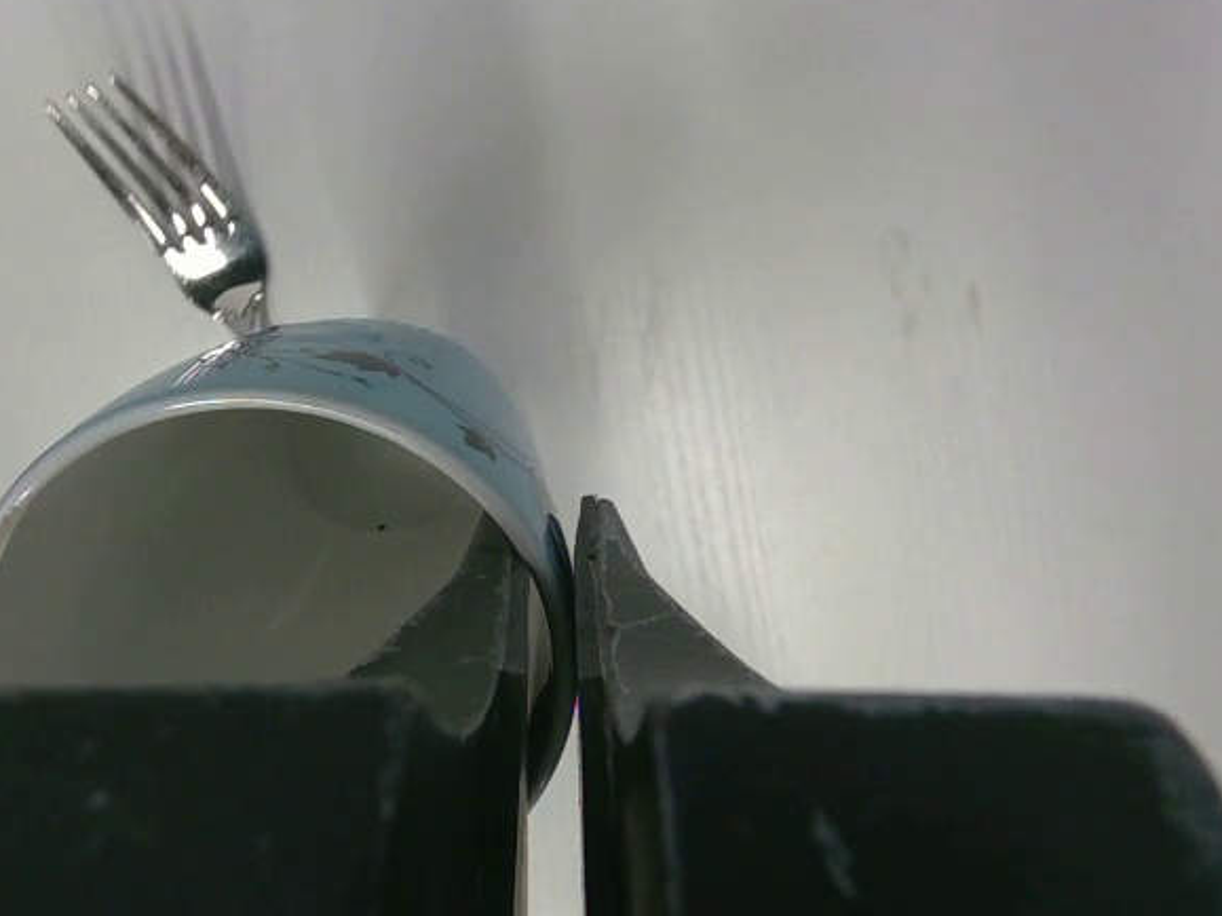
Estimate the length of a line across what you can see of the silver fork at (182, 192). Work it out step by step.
True size ≈ 2.5 cm
Opposite edges: (140, 225), (210, 171)
Apparent size = sqrt((210 - 140)^2 + (225 - 171)^2) = 88 px
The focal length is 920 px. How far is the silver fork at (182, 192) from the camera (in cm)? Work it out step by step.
Depth = focal length * true size / apparent size = 920 * 2.5 / 88 = 26.1 cm
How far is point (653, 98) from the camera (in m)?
0.243
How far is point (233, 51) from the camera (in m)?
0.238
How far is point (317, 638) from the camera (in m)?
0.174
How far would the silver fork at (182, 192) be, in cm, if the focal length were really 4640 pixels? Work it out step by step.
Depth = focal length * true size / apparent size = 4640 * 2.5 / 88 = 131.8 cm
